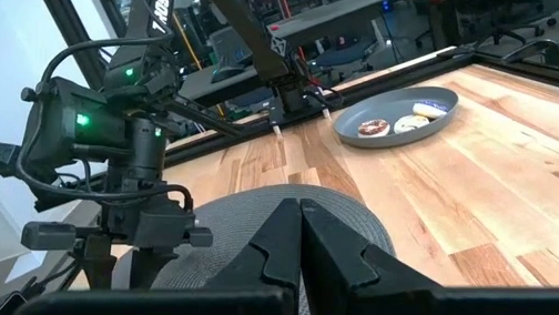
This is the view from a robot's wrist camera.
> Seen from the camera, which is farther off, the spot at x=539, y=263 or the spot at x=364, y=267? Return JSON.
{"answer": "spot at x=539, y=263"}
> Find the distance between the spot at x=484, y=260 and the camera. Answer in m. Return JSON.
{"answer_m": 0.294}
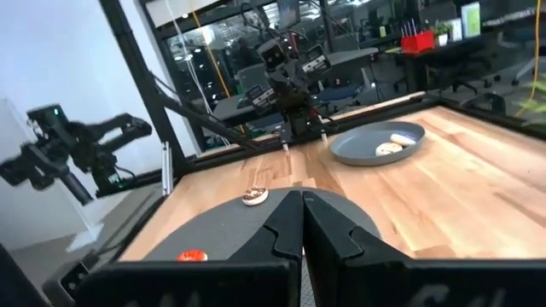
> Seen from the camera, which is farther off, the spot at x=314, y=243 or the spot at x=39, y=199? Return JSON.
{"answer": "spot at x=39, y=199"}
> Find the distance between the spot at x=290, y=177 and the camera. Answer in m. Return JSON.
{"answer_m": 0.574}
